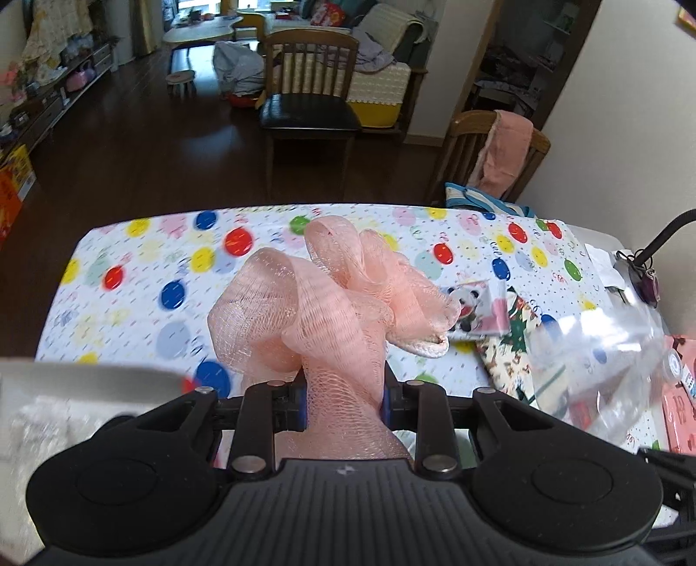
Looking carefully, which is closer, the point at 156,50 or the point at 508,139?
the point at 508,139

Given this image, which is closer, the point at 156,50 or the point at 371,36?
the point at 371,36

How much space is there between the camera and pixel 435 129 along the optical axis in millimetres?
1955

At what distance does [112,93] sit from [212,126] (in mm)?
1627

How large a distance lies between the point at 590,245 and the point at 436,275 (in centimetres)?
46.2

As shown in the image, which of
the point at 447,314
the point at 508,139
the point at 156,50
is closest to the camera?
the point at 447,314

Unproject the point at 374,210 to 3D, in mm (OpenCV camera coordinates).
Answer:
(49, -133, 521)

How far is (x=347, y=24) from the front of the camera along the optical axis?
6.408 feet

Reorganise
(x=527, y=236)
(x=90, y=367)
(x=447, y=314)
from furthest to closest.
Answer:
(x=527, y=236) → (x=90, y=367) → (x=447, y=314)

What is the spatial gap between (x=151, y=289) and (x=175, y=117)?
2215mm

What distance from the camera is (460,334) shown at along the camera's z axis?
379 millimetres

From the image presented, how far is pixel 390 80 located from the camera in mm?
1480

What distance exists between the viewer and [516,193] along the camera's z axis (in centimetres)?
107.3

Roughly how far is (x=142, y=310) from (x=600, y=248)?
3.004 ft

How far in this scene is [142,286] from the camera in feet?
1.256

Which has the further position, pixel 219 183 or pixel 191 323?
pixel 219 183

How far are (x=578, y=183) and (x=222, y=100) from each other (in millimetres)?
2400

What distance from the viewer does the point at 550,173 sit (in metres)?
0.935

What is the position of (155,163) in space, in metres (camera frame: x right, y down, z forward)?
(-1.117, -0.756, 1.594)

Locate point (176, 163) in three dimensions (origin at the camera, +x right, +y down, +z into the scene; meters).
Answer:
(-0.974, -0.743, 1.613)

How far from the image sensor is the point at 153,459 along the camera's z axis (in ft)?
0.178

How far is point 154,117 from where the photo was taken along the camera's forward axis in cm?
189.9

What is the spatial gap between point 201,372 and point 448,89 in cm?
209.3
